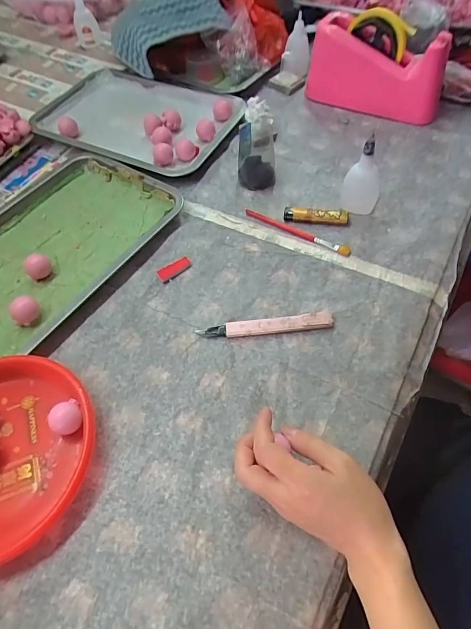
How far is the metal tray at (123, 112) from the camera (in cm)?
61.3
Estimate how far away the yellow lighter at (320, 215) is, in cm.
48.2
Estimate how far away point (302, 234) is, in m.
0.475
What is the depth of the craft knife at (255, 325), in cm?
40.6
